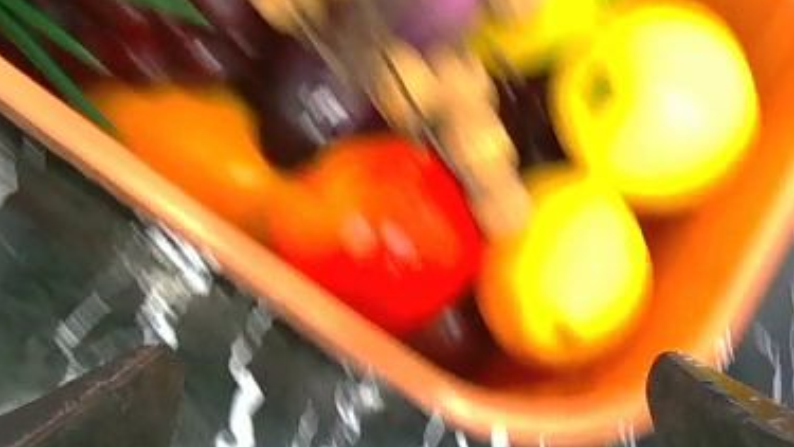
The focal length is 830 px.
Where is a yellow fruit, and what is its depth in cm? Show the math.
Pixel: (564, 284)
Edges: (518, 359), (615, 193)
Span in pixels = sqrt((615 - 518)**2 + (359 - 193)**2) = 192 px
Real span ~ 7.2 cm
Distance = focal length * real span / span in pixels = 830 * 7.2 / 192 = 31.1 cm
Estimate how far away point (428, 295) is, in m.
0.289
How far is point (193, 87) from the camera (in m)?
0.302
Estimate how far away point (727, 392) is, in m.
0.120
